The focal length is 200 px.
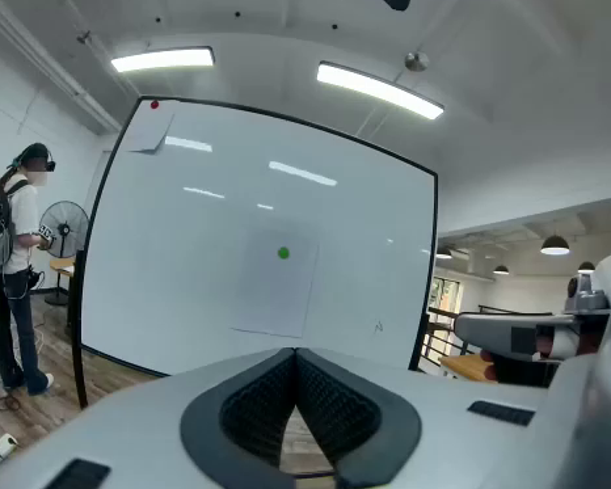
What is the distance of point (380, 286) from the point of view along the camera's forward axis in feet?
2.036

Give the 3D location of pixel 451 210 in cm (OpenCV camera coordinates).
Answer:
(284.7, -67.7, 334.9)

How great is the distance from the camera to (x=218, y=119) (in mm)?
544

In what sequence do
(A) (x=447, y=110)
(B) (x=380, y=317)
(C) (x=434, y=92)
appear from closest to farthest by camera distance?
1. (B) (x=380, y=317)
2. (C) (x=434, y=92)
3. (A) (x=447, y=110)

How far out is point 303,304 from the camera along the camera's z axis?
56.0 cm

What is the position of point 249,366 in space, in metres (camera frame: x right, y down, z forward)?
(-0.025, 0.056, 0.080)

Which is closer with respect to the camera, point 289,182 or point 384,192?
point 289,182

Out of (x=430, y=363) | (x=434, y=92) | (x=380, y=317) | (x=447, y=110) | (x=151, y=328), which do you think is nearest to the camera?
(x=151, y=328)

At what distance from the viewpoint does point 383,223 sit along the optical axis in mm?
640

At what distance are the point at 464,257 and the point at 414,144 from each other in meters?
2.873

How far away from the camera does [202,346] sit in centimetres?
48.7

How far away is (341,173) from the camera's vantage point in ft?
2.030

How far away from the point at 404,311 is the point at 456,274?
4396 millimetres

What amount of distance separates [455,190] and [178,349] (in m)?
4.312

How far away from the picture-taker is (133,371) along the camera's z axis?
42.5 centimetres

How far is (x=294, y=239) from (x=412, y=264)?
0.431m

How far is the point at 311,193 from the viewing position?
23.25 inches

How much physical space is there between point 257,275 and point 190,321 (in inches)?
9.22

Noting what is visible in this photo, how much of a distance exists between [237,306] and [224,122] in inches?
22.31

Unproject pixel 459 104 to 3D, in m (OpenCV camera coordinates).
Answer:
(1.816, -1.663, 1.713)

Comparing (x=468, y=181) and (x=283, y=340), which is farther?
(x=468, y=181)

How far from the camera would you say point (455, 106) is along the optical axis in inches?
69.89

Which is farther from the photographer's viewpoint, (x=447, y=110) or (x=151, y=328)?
(x=447, y=110)
